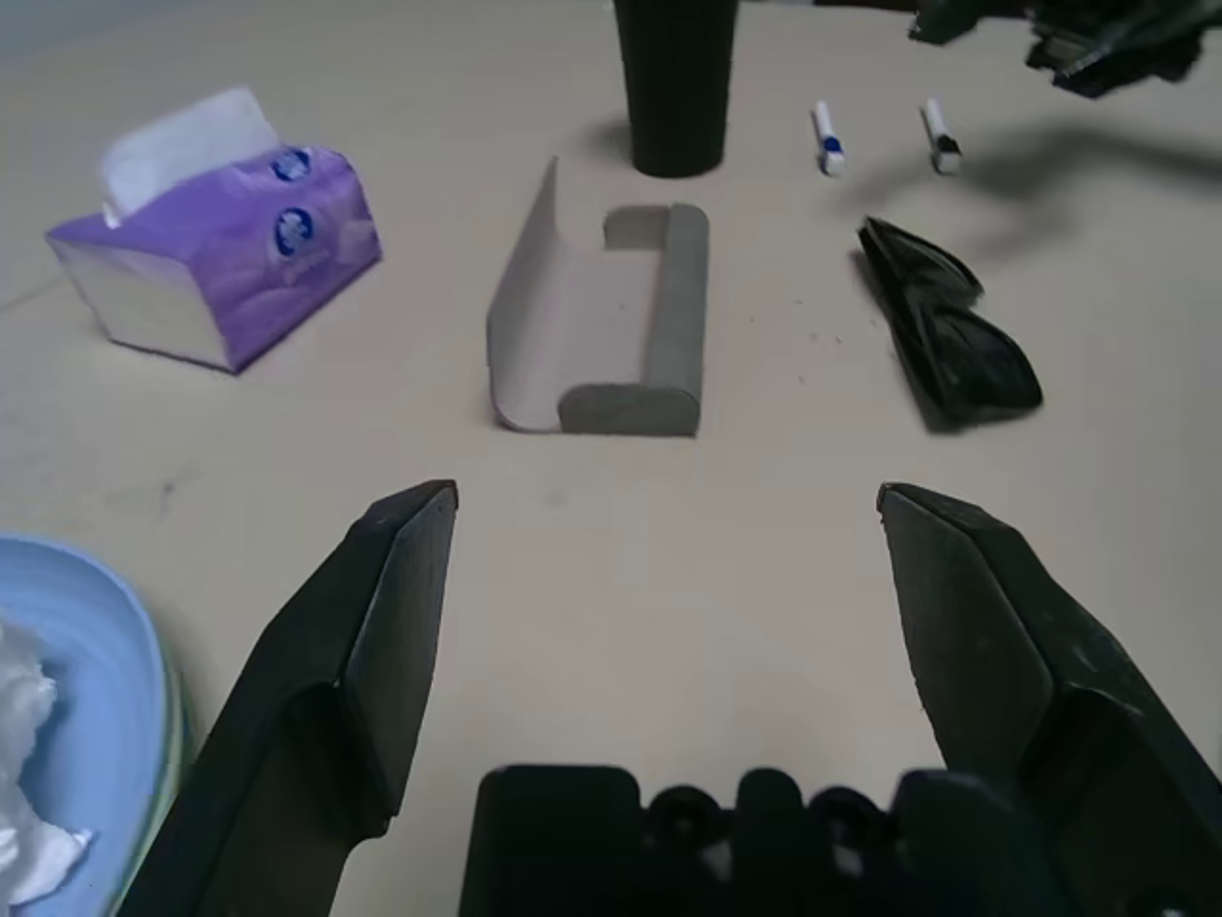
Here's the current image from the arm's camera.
**Question:** With axes x right, y down, z forward, give the vector in inches that goes from the camera to the white tissue.
**Answer:** [-7.6, -6.3, 14.3]

